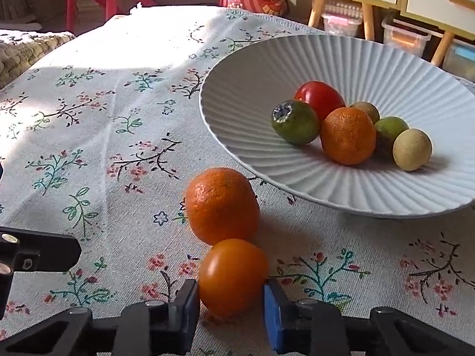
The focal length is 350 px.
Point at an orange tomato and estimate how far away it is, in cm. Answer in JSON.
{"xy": [234, 269], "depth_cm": 13.5}
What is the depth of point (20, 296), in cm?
16.9
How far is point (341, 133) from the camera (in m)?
0.201
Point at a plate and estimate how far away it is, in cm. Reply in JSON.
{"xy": [242, 91], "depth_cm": 24.2}
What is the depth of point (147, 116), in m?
0.273
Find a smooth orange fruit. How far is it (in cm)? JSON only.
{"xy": [221, 199], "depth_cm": 16.7}
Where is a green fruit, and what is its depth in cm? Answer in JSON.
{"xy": [294, 120], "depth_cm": 20.1}
